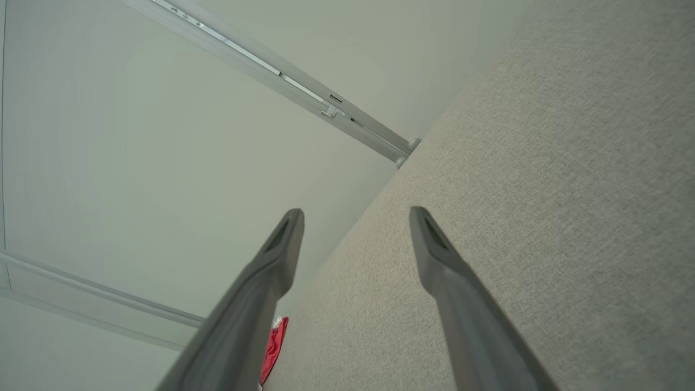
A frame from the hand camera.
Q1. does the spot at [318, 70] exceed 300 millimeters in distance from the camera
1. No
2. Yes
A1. 2. Yes

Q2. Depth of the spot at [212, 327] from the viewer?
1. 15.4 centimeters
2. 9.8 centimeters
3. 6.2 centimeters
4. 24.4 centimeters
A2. 3. 6.2 centimeters

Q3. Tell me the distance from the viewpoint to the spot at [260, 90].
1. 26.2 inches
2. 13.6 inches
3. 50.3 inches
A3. 1. 26.2 inches

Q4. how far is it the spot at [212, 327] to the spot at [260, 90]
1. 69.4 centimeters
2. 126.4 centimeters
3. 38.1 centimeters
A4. 1. 69.4 centimeters

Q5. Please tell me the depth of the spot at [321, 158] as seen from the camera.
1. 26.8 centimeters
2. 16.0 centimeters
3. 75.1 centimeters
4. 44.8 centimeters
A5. 3. 75.1 centimeters

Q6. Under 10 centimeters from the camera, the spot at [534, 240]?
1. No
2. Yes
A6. 1. No

